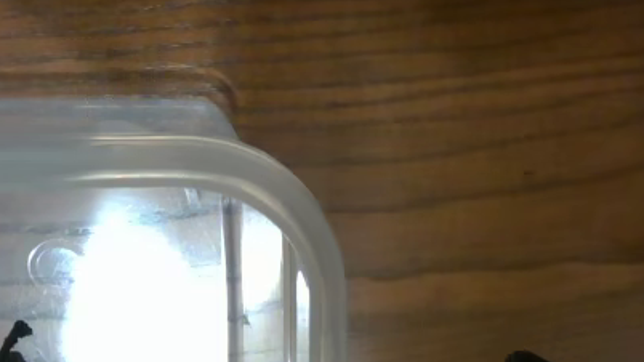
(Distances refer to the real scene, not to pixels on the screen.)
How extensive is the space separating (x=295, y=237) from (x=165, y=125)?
5.5 centimetres

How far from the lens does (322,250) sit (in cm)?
17.5

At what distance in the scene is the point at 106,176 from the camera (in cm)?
15.2

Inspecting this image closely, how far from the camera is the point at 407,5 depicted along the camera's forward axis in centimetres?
15.5

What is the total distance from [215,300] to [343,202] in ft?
0.179

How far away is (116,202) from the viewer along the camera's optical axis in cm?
15.5

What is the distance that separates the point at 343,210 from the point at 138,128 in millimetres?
69

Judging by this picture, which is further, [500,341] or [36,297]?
[500,341]

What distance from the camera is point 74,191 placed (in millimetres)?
151

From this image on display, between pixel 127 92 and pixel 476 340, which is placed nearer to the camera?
pixel 127 92

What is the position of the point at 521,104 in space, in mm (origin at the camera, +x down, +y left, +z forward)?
(-24, -62, 172)

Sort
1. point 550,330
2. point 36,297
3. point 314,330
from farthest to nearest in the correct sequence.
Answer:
point 550,330 → point 314,330 → point 36,297

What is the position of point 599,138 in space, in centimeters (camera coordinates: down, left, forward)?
(-1.4, -9.0, 18.2)

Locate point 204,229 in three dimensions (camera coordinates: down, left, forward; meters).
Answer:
(0.016, 0.038, 0.164)

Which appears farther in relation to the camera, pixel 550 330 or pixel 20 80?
pixel 550 330

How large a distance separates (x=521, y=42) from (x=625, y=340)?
0.128 m

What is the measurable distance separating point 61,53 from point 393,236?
4.61 inches

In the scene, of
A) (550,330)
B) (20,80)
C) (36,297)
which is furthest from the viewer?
(550,330)

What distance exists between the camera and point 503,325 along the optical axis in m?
0.199

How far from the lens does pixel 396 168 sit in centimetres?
17.0

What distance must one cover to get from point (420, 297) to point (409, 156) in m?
0.053

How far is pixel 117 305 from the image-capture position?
16.6cm

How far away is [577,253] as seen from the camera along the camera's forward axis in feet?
0.640
